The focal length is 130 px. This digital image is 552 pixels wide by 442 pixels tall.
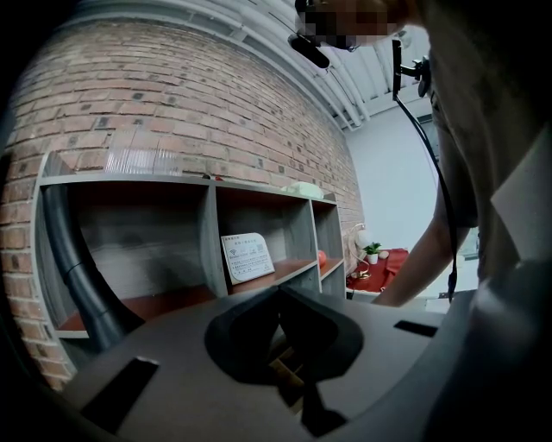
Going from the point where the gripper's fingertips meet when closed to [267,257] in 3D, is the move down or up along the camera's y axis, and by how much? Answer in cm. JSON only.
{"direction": "down", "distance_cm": 4.6}

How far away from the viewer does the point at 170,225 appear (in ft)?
0.822

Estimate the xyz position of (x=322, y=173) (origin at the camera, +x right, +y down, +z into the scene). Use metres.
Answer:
(0.315, -0.327, 0.841)

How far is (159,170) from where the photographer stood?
0.169 meters

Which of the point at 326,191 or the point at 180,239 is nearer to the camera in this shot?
the point at 180,239

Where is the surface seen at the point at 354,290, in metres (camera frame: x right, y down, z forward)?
(0.476, 0.426, 0.674)

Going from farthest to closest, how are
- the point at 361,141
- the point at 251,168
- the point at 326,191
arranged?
1. the point at 361,141
2. the point at 326,191
3. the point at 251,168

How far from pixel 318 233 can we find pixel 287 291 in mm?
597

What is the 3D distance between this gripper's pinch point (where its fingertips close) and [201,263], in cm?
26.4

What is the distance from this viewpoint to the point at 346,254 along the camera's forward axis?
964 millimetres

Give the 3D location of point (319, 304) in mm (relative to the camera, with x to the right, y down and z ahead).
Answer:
(26, 50, 68)

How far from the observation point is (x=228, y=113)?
1.304ft

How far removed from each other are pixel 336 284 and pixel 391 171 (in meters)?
1.793

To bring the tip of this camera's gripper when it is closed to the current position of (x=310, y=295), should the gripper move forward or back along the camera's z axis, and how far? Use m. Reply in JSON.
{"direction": "back", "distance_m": 0.025}

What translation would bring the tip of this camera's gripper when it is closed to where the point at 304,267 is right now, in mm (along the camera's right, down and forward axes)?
(70, 77, 242)

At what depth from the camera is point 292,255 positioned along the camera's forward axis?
1.553 feet

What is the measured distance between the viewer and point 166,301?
0.180 meters

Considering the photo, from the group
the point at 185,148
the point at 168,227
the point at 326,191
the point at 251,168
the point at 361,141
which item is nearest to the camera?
the point at 168,227

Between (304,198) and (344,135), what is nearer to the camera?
(304,198)

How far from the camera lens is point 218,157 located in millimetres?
364

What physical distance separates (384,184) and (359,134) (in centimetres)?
88.3

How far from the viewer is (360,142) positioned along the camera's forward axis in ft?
5.280

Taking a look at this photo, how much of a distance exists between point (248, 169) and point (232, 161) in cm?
6.6

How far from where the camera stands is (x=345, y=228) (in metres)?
1.021

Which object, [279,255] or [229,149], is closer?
[229,149]

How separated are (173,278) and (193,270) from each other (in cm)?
5.0

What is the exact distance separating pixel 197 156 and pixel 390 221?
207.9cm
